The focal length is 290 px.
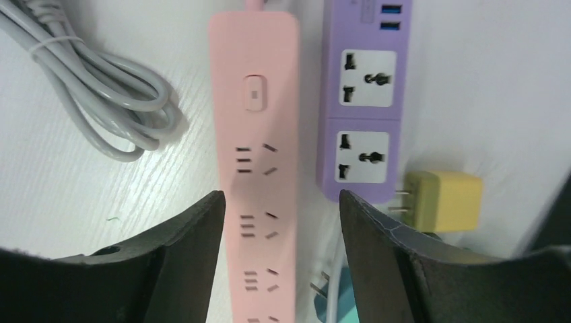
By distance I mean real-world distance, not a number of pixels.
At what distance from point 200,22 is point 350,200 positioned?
161 millimetres

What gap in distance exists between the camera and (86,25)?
19.8 cm

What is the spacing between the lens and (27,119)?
207 mm

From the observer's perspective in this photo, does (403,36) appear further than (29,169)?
No

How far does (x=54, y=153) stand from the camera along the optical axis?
0.696 ft

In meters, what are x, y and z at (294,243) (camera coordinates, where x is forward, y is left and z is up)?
(0.184, -0.007, -0.051)

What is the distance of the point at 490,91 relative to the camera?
0.704 feet

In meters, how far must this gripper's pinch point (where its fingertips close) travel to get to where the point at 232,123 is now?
0.047

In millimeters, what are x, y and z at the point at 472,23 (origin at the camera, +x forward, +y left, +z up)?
(206, -135, 100)

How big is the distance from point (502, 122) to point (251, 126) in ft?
0.633

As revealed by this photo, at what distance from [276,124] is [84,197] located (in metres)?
0.165

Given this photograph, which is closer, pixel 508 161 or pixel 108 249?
pixel 108 249

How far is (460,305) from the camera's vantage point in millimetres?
52

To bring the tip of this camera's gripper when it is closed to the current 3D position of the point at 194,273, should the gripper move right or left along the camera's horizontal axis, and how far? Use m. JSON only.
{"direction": "left", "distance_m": 0.029}

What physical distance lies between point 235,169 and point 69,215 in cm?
15.0

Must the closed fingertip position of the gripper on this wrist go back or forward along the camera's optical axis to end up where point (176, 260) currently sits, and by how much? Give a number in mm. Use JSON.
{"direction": "back", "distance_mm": 67}

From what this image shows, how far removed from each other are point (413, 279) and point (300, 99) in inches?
6.49

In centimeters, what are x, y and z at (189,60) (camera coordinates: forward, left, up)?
(20.4, 6.6, 7.2)

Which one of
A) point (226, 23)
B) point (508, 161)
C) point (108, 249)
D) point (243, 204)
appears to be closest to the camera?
point (108, 249)

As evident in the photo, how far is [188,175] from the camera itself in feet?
0.714

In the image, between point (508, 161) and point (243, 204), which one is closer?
point (243, 204)

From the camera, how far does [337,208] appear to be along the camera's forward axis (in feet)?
0.740

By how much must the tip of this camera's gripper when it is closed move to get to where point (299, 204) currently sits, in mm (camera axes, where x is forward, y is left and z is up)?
(75, -14, -16)

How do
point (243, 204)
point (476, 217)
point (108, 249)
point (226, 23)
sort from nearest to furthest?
point (108, 249) → point (226, 23) → point (243, 204) → point (476, 217)

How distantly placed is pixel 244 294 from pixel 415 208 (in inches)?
5.24

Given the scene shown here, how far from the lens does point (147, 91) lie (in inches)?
7.89

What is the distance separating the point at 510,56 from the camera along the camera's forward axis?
21.1 centimetres
